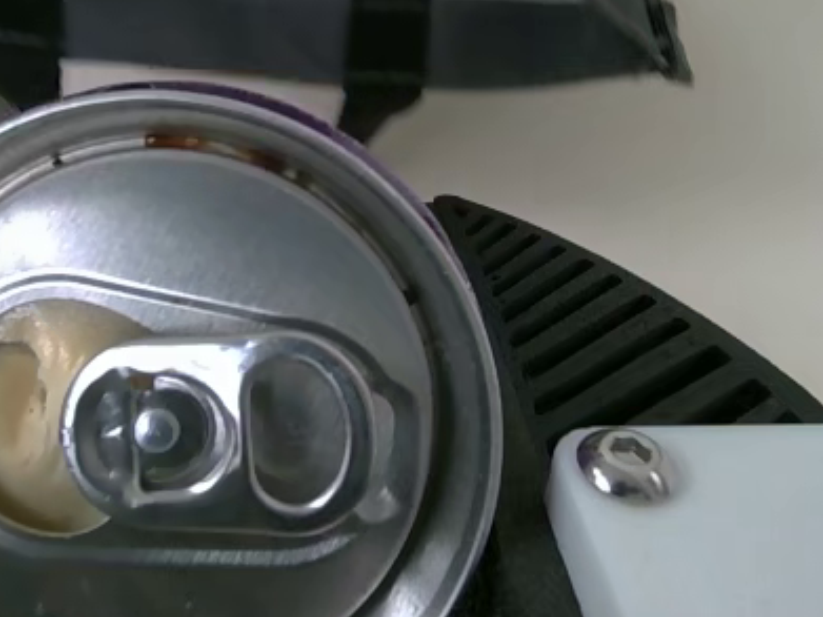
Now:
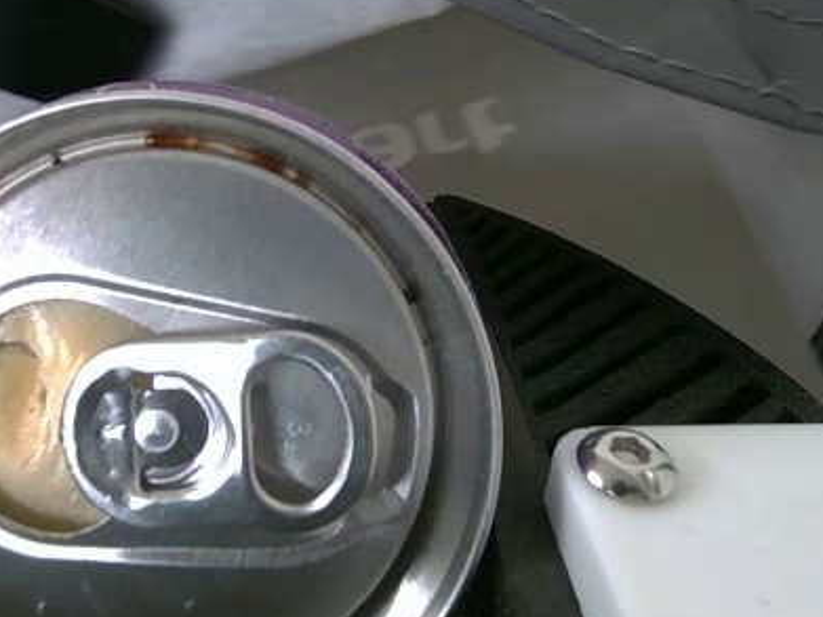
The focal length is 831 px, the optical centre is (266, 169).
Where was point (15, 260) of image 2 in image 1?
moved
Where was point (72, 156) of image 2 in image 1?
moved
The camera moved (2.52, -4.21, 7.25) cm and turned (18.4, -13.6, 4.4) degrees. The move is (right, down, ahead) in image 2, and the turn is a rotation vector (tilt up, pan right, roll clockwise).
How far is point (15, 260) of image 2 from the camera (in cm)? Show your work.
Match in image 1: it moved, so can't triangulate
Estimated depth ≈ 7.6 cm
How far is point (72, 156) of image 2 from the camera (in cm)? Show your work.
Match in image 1: it moved, so can't triangulate
Estimated depth ≈ 7.8 cm
